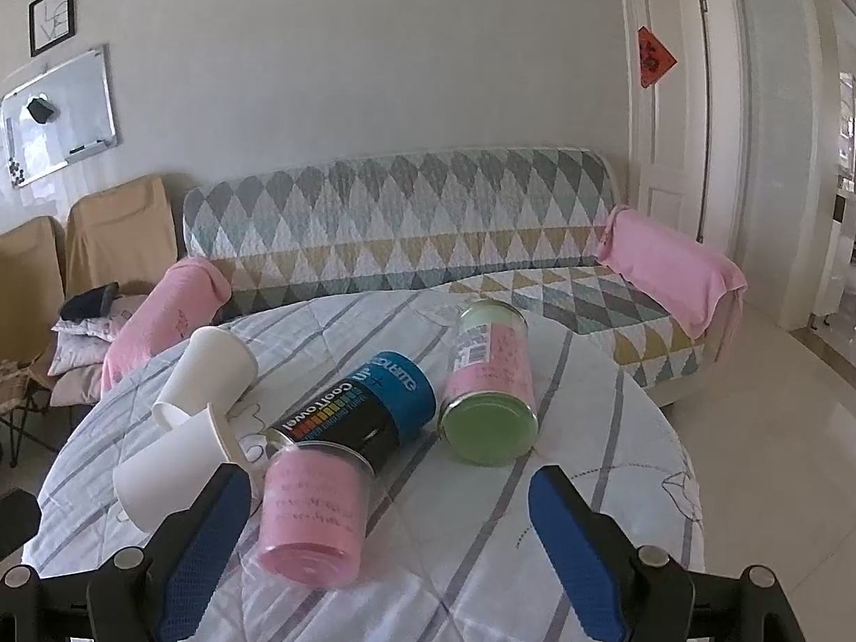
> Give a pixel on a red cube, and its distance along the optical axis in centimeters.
not visible
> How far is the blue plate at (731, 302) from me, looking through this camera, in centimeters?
no blue plate visible
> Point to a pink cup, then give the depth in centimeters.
(316, 509), 20.8 centimeters
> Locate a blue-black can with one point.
(360, 409)
